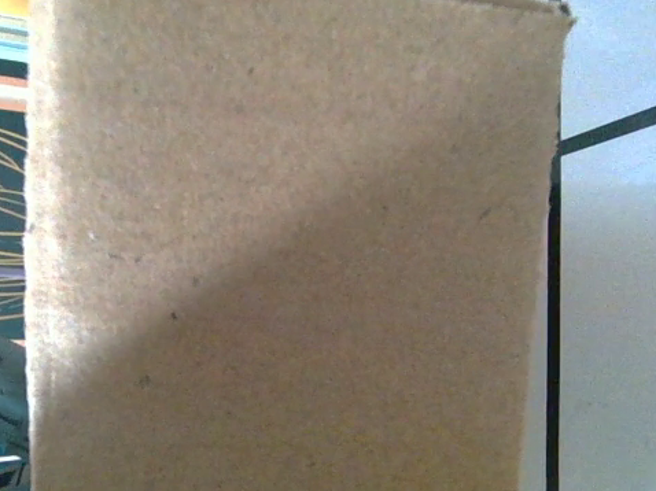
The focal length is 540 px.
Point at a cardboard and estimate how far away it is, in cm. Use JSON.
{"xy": [287, 185], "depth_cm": 5.6}
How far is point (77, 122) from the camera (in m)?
0.05
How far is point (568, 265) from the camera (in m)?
0.14
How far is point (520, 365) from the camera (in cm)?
6.1
